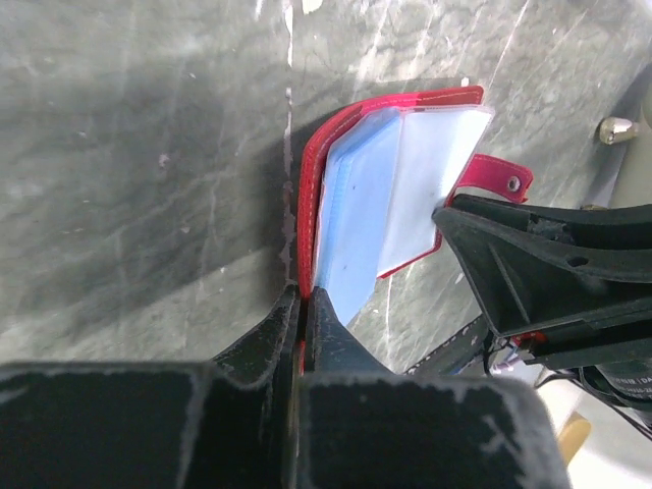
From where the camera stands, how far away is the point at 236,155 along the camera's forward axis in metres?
0.141

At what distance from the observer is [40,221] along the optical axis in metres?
0.109

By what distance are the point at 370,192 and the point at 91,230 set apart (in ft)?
0.315

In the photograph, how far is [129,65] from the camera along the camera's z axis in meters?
0.107

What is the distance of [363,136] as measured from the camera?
14.1 centimetres

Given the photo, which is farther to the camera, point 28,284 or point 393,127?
point 393,127

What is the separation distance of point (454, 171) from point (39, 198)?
19.0 cm

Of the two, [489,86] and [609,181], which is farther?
[609,181]

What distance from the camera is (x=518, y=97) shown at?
26.0 cm

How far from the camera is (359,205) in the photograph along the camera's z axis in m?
0.149

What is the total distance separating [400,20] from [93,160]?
13.1cm

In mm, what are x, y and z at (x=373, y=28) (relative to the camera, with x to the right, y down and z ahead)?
(19, -87, 157)

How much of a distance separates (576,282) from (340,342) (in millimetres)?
156

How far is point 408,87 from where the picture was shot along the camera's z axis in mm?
184

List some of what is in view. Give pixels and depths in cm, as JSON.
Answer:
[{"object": "open card holder", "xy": [379, 194], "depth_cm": 16.4}]

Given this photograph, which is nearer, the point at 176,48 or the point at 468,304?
the point at 176,48

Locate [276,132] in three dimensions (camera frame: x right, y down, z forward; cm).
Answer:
(-1.8, -4.2, 14.8)

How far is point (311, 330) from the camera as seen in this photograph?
0.099 m
